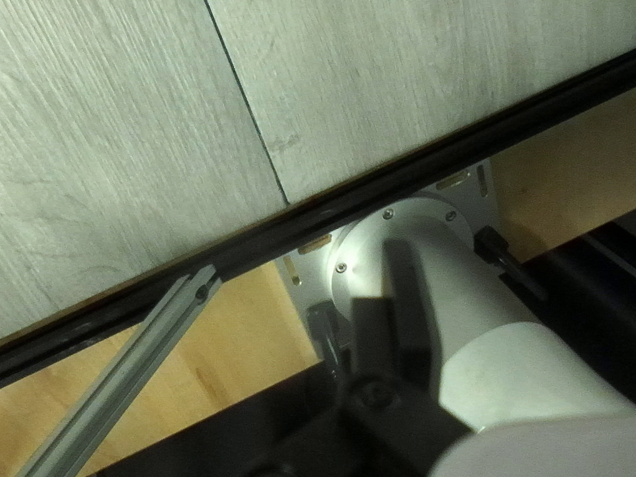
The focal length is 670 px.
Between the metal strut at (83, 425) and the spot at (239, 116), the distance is 21.4 centimeters.
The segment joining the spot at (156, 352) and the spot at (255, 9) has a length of 22.5 centimeters.
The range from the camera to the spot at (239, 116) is 44.8 centimeters.
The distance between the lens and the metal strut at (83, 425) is 39.3 centimeters.
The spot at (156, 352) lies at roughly 43.8 centimeters from the camera.
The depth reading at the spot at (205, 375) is 54.8 centimeters.
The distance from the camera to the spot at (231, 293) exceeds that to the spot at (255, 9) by 10.0 centimeters.
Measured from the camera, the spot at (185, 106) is 43.4 centimeters away.
